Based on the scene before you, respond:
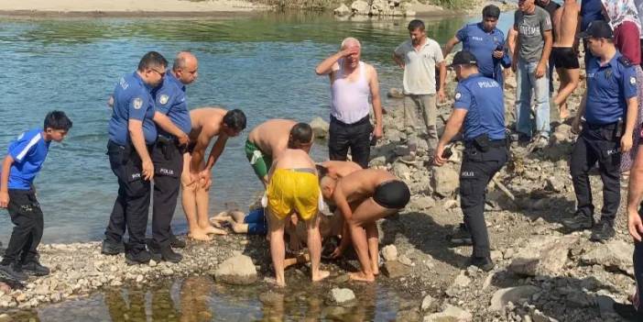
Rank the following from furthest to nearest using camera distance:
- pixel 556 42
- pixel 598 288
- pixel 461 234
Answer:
1. pixel 556 42
2. pixel 461 234
3. pixel 598 288

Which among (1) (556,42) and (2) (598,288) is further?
(1) (556,42)

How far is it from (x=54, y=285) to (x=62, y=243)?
1.76 metres

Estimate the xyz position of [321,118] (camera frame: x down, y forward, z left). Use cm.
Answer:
(-85, 1570, 1)

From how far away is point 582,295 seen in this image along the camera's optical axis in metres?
6.30

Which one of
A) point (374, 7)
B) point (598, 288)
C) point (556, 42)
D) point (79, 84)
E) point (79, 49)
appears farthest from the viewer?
point (374, 7)

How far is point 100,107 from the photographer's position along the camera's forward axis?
55.5ft

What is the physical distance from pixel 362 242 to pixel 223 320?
1572 millimetres

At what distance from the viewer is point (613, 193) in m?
7.49

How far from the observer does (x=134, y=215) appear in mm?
7652

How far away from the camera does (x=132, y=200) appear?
765 centimetres

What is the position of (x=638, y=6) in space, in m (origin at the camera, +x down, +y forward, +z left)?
(-1.73, 8.79, -3.58)

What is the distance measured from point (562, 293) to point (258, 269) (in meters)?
2.96

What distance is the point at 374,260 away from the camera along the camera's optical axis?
775 cm

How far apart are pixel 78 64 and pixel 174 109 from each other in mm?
16071

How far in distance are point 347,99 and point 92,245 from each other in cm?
325

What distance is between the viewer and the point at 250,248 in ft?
27.4

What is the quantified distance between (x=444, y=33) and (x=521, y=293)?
107ft

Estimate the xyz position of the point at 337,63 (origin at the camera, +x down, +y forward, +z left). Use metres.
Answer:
(-1.11, 8.92, -0.18)

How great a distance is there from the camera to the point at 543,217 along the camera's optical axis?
849cm

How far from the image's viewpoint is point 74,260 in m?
7.73

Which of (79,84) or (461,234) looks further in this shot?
(79,84)

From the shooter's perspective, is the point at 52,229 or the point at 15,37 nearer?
the point at 52,229
